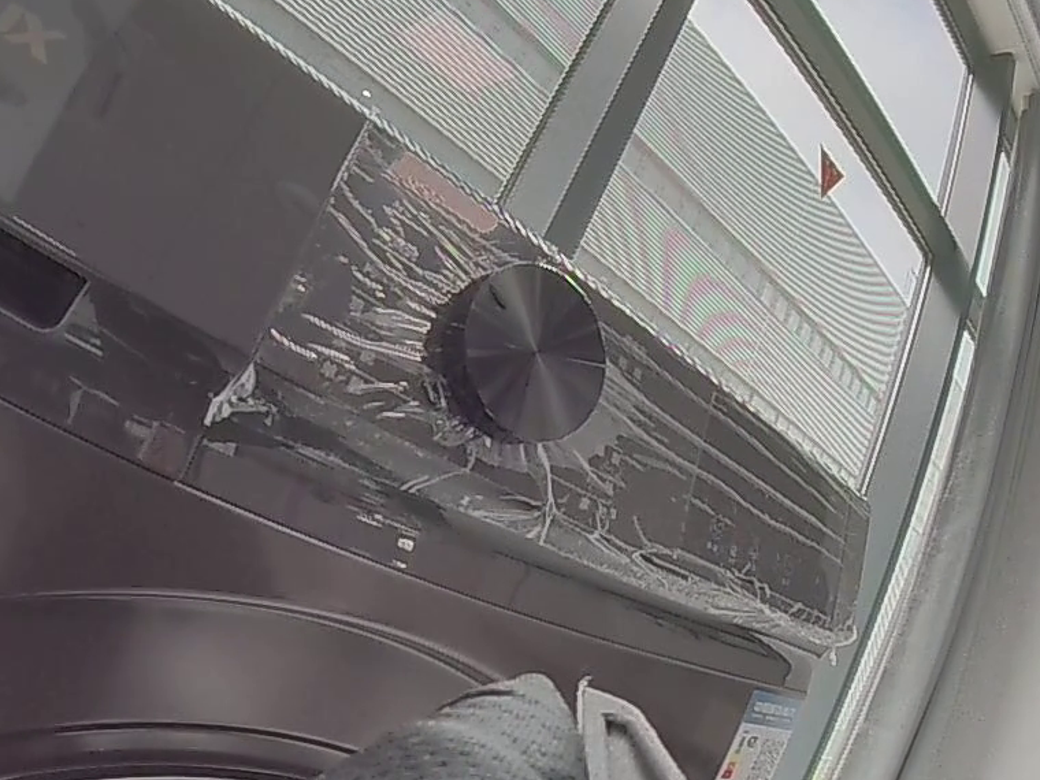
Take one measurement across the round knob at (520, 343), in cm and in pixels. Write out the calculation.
Physical size ≈ 5.7 cm
Edges: (520, 263), (520, 441)
Size in the image = 441 − 263 = 178 px
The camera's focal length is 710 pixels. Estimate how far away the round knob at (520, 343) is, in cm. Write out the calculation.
Distance = focal length × physical size ÷ size in the image = 710 × 5.7 ÷ 178 = 22.7 cm
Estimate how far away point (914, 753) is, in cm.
178.1
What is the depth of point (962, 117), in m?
2.327
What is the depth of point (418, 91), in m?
1.110
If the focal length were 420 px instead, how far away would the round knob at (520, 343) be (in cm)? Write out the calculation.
Distance = focal length × physical size ÷ size in the image = 420 × 5.7 ÷ 178 = 13.4 cm
